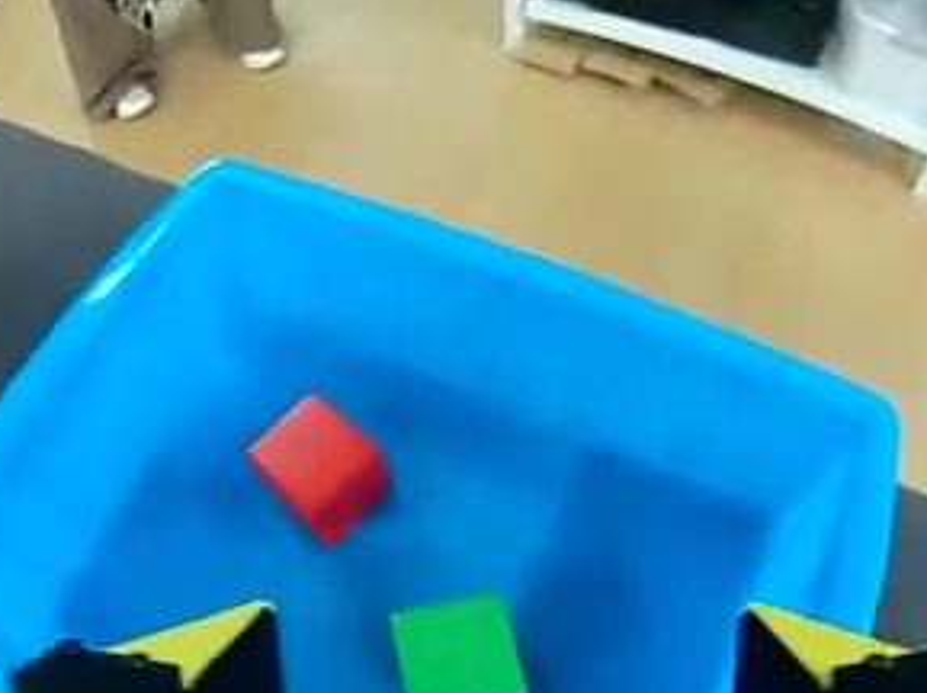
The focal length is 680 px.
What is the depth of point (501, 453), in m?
0.226
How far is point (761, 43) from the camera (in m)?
1.365
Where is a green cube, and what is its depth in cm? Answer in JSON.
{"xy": [457, 649], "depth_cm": 16.4}
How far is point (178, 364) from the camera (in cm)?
21.6
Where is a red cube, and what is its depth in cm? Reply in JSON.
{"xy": [315, 457], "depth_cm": 19.1}
